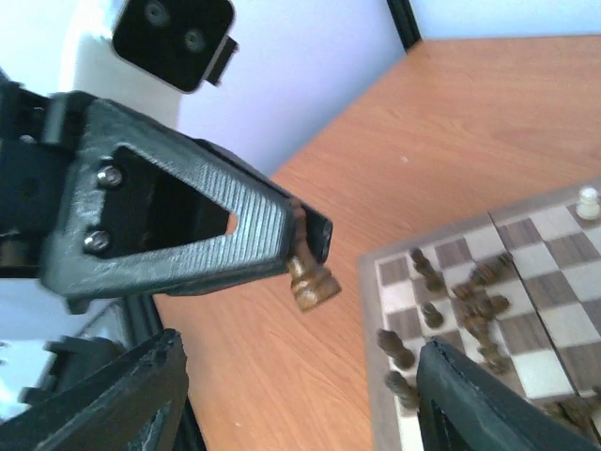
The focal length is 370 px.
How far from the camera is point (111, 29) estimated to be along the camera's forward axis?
0.408 feet

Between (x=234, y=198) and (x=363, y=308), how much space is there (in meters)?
0.288

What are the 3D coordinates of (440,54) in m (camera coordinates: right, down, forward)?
(0.252, -0.302, 0.653)

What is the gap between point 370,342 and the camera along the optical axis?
1.108 ft

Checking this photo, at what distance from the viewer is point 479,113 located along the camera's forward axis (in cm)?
50.1

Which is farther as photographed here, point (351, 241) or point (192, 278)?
point (351, 241)

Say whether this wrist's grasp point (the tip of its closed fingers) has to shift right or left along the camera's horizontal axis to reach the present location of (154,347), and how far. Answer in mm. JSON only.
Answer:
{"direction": "left", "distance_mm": 32}

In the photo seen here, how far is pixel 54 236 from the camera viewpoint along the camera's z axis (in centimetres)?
11.9

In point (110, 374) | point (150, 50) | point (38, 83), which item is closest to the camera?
point (110, 374)

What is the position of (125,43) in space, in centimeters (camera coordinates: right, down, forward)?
(-6.2, -6.4, 12.9)

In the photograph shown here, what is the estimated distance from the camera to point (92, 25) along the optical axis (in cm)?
12.7

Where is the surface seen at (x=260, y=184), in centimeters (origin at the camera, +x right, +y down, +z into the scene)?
(-1.1, -1.1, 10.5)

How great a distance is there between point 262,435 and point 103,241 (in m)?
0.315

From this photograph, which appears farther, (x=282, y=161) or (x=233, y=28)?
(x=282, y=161)

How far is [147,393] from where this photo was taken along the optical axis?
0.240ft

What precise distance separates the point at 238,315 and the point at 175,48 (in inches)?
15.45

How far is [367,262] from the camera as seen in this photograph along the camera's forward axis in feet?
1.312

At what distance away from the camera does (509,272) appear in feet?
1.025

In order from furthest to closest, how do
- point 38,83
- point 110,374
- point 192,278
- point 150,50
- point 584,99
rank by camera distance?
point 38,83 → point 584,99 → point 150,50 → point 192,278 → point 110,374

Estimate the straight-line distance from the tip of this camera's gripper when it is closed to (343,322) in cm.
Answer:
31.2

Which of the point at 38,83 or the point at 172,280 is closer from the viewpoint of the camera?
the point at 172,280

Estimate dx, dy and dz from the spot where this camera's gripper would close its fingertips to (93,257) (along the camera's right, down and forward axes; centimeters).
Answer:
(-6.7, -2.2, 2.0)

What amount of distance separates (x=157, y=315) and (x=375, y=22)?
686 millimetres

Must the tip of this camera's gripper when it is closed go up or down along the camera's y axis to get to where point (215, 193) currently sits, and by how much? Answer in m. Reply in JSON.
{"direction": "up", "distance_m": 0.041}

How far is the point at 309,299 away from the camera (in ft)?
0.338

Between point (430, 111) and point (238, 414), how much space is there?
489 mm

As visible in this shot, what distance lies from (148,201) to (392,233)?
13.97 inches
